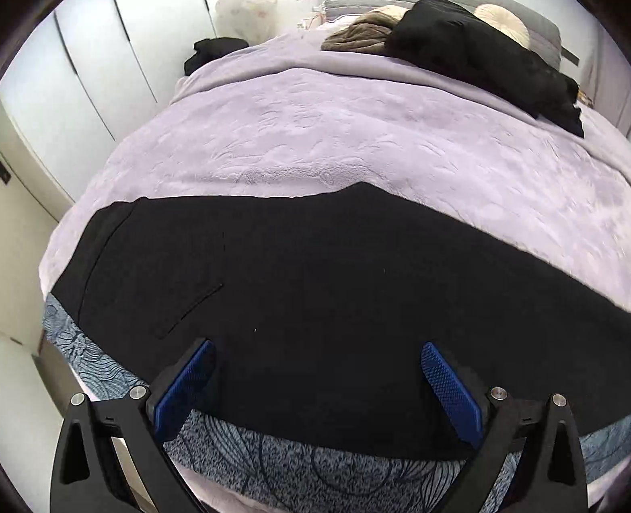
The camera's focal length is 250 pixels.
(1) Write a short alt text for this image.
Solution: Gripper jaws above a black garment laid out on a bed.
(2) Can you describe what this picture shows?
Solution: A two-fingered gripper with blue pads is held over a bed where a dark piece of clothing lies spread across a pale lilac cover, with more fabric items piled at the far end.
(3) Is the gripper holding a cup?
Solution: No, there is no cup between the gripper's jaws.
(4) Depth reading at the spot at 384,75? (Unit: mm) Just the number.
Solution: 351
